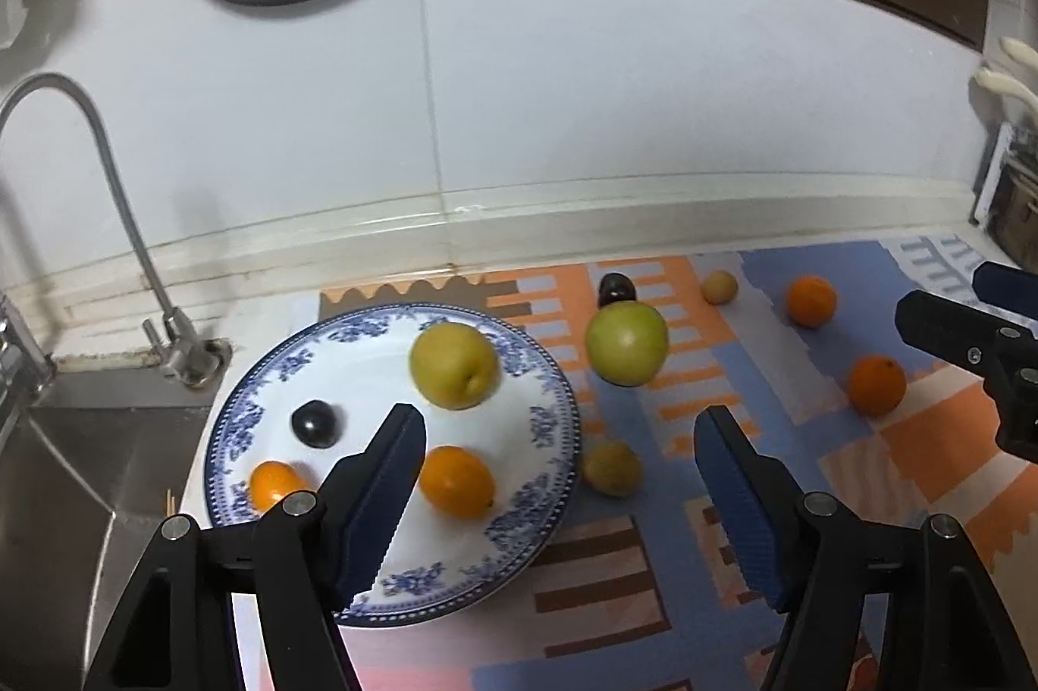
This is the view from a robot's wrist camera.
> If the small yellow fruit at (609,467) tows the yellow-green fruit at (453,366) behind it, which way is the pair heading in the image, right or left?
right
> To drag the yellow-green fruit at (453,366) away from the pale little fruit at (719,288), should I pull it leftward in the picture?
yes
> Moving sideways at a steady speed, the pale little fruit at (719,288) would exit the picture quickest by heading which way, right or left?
right
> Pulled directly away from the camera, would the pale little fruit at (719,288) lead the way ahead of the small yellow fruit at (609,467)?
yes
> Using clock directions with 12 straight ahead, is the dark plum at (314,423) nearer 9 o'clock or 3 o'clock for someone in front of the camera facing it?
3 o'clock
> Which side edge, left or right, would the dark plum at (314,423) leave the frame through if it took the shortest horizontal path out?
left
